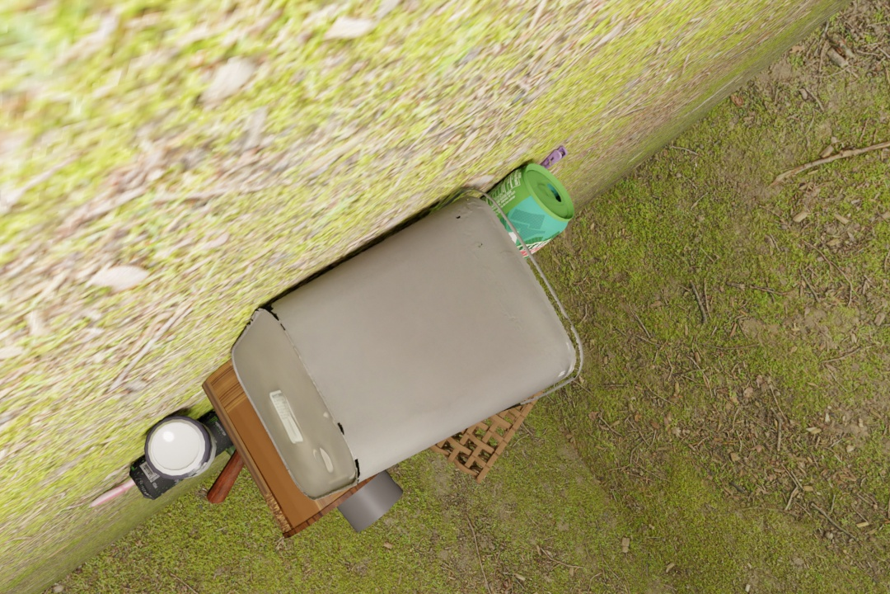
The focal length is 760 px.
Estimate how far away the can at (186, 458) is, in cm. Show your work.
Edges: (130, 477), (221, 422)
True size ≈ 13.3 cm
Apparent size = √((221 - 130)² + (477 - 422)²) = 106 px
Distance from the camera = focal length · true size / apparent size = 760 · 13.3 / 106 = 95.4 cm
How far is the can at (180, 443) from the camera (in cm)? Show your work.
Edges: (144, 447), (214, 447)
True size ≈ 7.6 cm
Apparent size = 214 - 144 = 70 px
Distance from the camera = focal length · true size / apparent size = 760 · 7.6 / 70 = 82.5 cm
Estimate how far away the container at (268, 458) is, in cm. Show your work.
Edges: (204, 381), (346, 500)
True size ≈ 18.4 cm
Apparent size = √((346 - 204)² + (500 - 381)²) = 185 px
Distance from the camera = focal length · true size / apparent size = 760 · 18.4 / 185 = 75.6 cm
